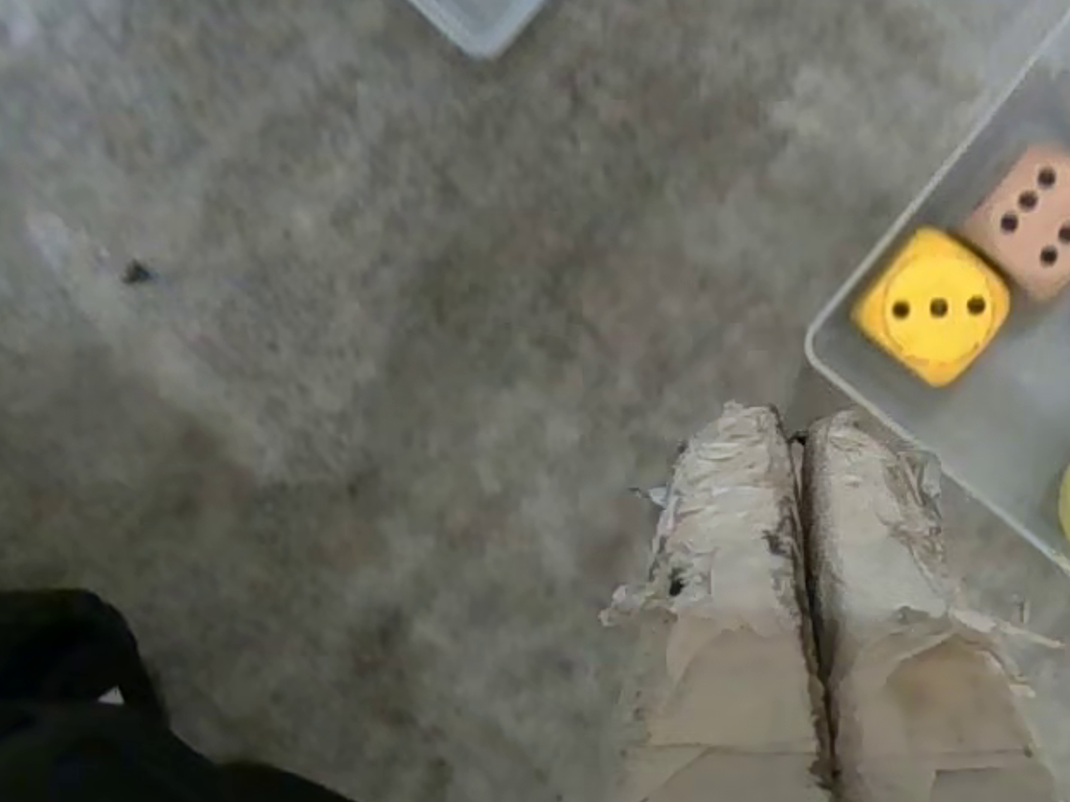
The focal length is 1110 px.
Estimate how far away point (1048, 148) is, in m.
0.423
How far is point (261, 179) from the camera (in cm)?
49.5
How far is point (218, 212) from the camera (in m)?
0.499
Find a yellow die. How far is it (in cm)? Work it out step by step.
Pixel: (935, 303)
Edge pixels: (894, 356), (976, 257)
Apparent size = sqrt((976 - 894)**2 + (356 - 257)**2) = 129 px
Real size ~ 5.0 cm
Depth = focal length * real size / apparent size = 1110 * 5.0 / 129 = 43.0 cm
